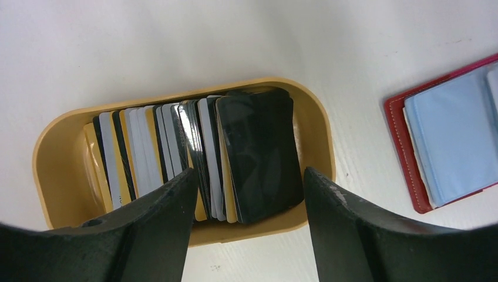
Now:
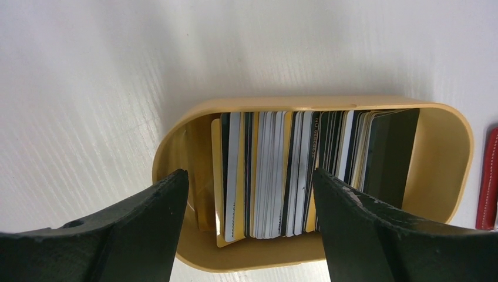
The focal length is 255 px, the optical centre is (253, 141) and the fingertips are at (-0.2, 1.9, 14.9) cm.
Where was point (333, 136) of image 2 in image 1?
[195, 125]
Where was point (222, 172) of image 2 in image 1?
[104, 169]
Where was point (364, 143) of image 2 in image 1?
[221, 126]
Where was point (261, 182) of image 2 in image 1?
[140, 175]
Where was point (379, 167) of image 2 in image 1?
[245, 146]
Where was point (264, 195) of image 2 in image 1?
[146, 187]
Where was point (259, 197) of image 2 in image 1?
[142, 190]
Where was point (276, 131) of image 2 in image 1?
[142, 127]
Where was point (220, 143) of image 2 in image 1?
[96, 143]
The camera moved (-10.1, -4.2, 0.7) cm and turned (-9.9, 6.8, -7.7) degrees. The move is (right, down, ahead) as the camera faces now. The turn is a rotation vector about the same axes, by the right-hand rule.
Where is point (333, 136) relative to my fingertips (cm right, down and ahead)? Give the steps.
In image 1: (195, 125)
Lens distortion: small
Corrected for the turn = (195, 125) rotated by (9.9, -6.8, 7.7) degrees = (166, 68)
Shift in x = 166 - 333 = -167 px
Pixels from centre = 166 - 253 = -87 px
Depth = (focal length · move right - pixels from centre · move ahead) / shift = (255 · (-10.1) - (-87) · 0.7) / (-167) = (-2575.5 - (-60.9)) / (-167) = -2514.6 / (-167) = 15.1 cm
Right of the camera = (x - centre x) · depth / focal length = (333 - 253) · 15.1 / 255 = 4.7 cm
Down from the camera = (y - centre y) · depth / focal length = (136 - 141) · 15.1 / 255 = -0.3 cm
From the fingertips = (right, down, depth) - fingertips = (4.7, -0.3, 15.1) - (-0.2, 1.9, 14.9) = (4.9, -2.2, 0.2) cm
Between the fingers? no
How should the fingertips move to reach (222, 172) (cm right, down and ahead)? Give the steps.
In image 1: (104, 169)
Lens distortion: small
Corrected for the turn = (104, 169) rotated by (9.9, -6.8, 7.7) degrees = (60, 101)
Shift in x = 60 - 222 = -162 px
Pixels from centre = 60 - 253 = -193 px
Depth = (focal length · move right - pixels from centre · move ahead) / shift = (255 · (-10.1) - (-193) · 0.7) / (-162) = (-2575.5 - (-135.1)) / (-162) = -2440.4 / (-162) = 15.1 cm
Right of the camera = (x - centre x) · depth / focal length = (222 - 253) · 15.1 / 255 = -1.8 cm
Down from the camera = (y - centre y) · depth / focal length = (172 - 141) · 15.1 / 255 = 1.8 cm
From the fingertips = (right, down, depth) - fingertips = (-1.8, 1.8, 15.1) - (-0.2, 1.9, 14.9) = (-1.6, -0.1, 0.2) cm
Between the fingers? yes
